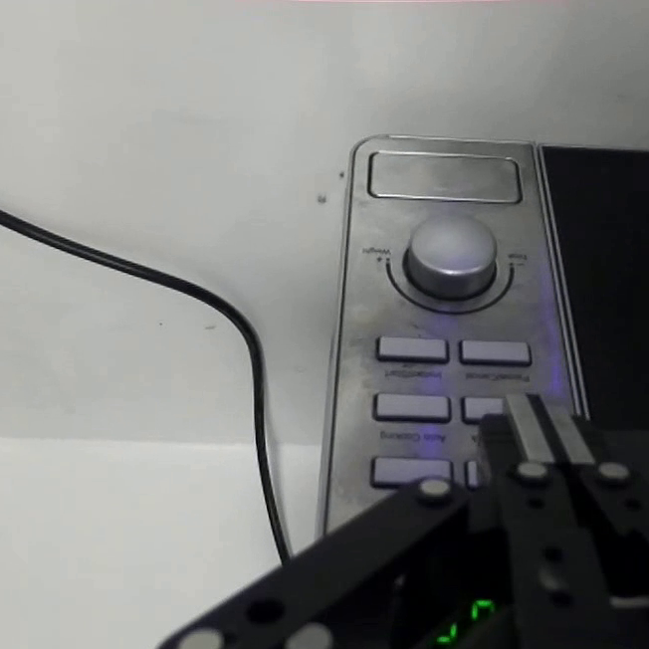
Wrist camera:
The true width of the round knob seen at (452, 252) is 3.1 cm.
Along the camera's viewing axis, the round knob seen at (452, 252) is 23.2 cm out.
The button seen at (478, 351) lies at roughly 22.0 cm from the camera.
